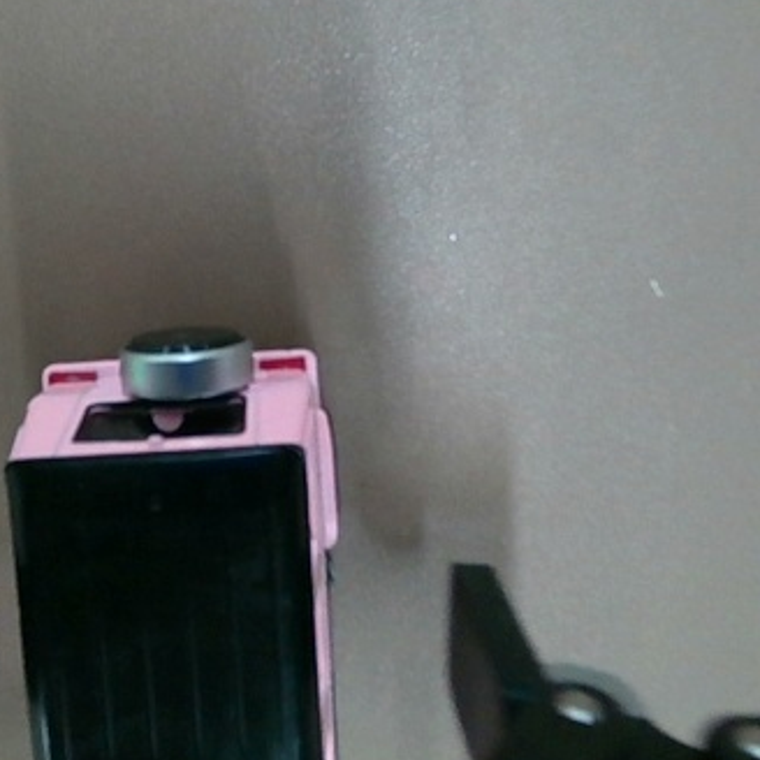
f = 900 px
Fingers up or down in cam image for the pink jeep toy:
Up.
